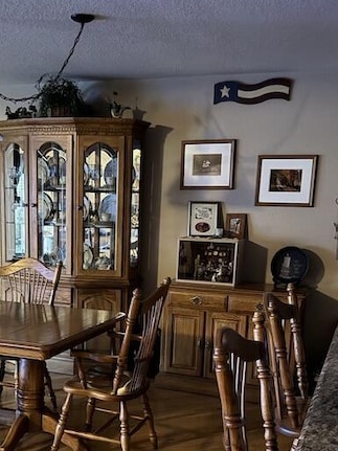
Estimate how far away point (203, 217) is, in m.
4.57
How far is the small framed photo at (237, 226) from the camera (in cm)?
453.5
